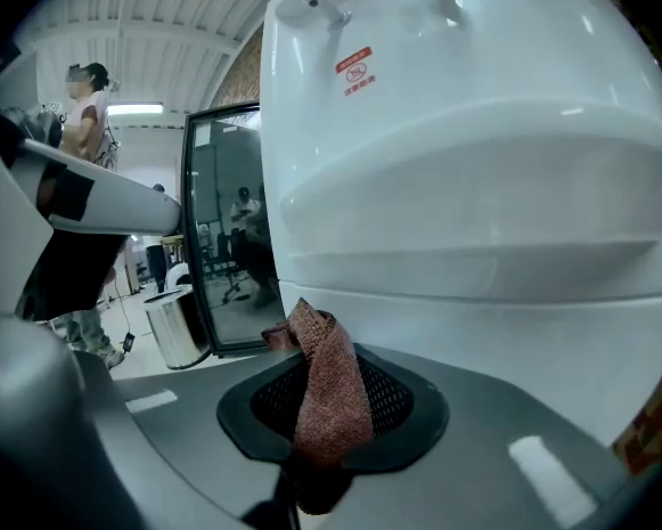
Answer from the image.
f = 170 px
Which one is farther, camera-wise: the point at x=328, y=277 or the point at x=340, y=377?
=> The point at x=328, y=277
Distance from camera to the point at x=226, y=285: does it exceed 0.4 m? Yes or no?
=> Yes
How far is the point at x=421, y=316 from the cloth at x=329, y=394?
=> 0.054 m
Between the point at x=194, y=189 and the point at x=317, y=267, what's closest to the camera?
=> The point at x=317, y=267
